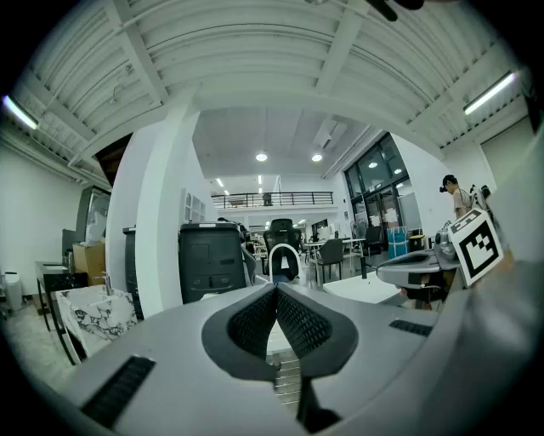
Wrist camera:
Q1. How much distance lies between the surface at [359, 135] and the surface at [270, 272], point to point (centimetres)? Digits only.
A1. 630.6

Q2. How far into the scene is the surface at [300, 208], counting from the camera (centimetres)? Digits only.
A2. 643.5

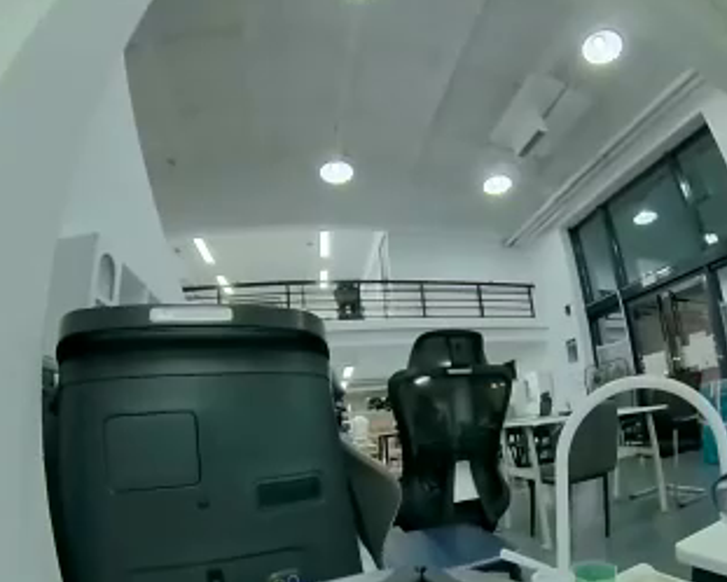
Q3. How much distance lies between the surface at [457, 174] and the surface at [157, 232], point to point (centimetres)? Digits only.
A3. 488.7

Q4. How far into the scene is the surface at [155, 279], counting from the camera (centimetres)? Digits only.
A4. 282.1

